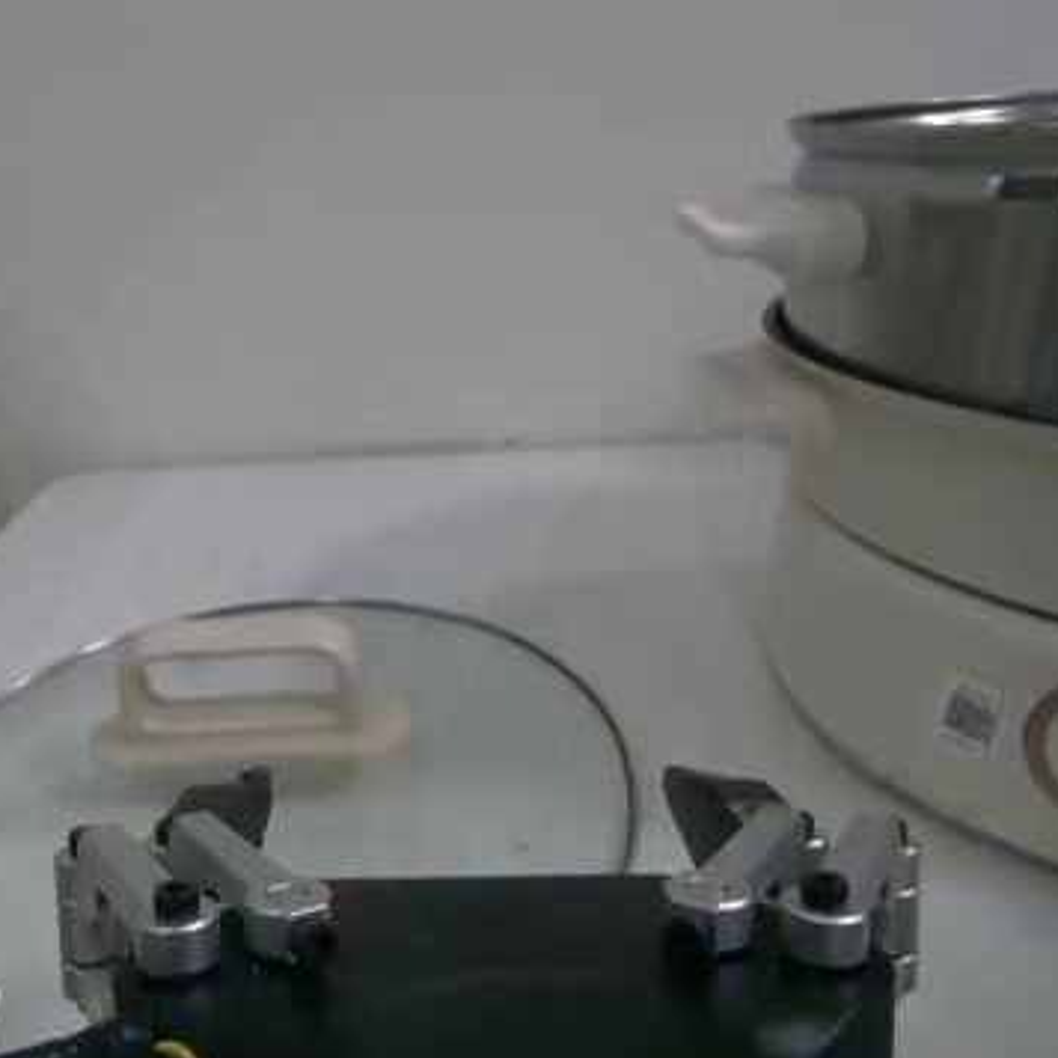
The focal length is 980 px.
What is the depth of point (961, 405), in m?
0.272
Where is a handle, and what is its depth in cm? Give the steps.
Location: (797, 230)
Opposite edges: (687, 234), (866, 234)
Size in the image = 866 - 687 = 179 px
Actual size ~ 5.5 cm
Distance from the camera = focal length * actual size / size in the image = 980 * 5.5 / 179 = 30.1 cm
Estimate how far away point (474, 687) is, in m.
0.423
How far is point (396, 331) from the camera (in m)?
0.682
